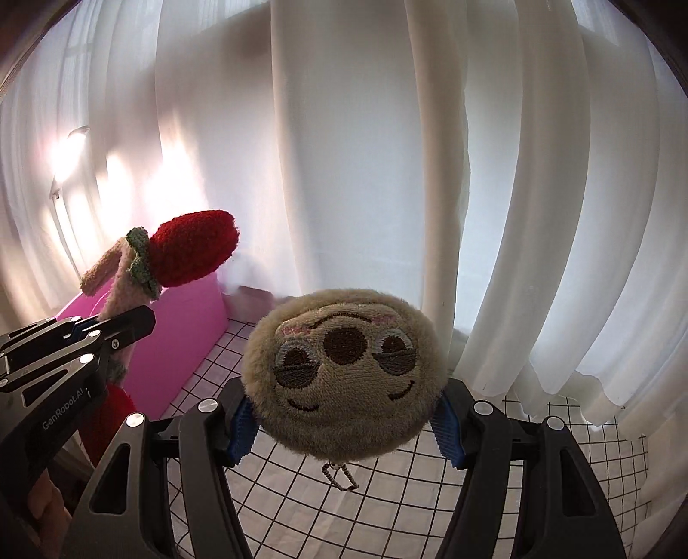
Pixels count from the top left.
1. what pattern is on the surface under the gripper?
black grid lines on white
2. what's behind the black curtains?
the curtains are white, can't see what's behind them
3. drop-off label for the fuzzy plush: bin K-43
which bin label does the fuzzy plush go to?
It goes to bin K-43.
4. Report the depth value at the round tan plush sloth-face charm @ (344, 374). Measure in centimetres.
7.9 cm
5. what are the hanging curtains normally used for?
They cover a window or opening to block light or give privacy.
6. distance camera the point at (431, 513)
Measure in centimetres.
23.3 cm
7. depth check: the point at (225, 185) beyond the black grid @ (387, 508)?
Yes
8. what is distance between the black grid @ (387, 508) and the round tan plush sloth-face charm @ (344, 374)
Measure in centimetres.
30.0 cm
